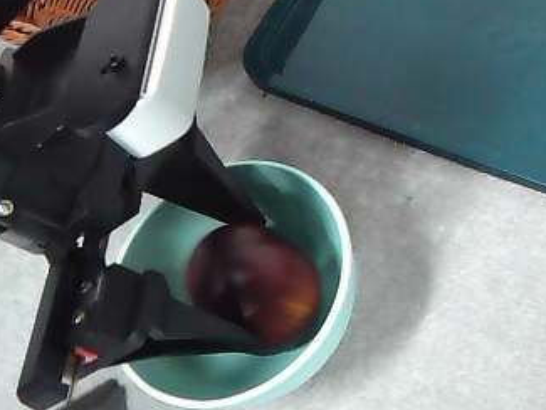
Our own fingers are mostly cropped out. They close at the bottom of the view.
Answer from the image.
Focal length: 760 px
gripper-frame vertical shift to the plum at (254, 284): 3 inches down
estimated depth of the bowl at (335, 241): 13 inches
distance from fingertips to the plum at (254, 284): 8 inches
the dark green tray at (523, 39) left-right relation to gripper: right
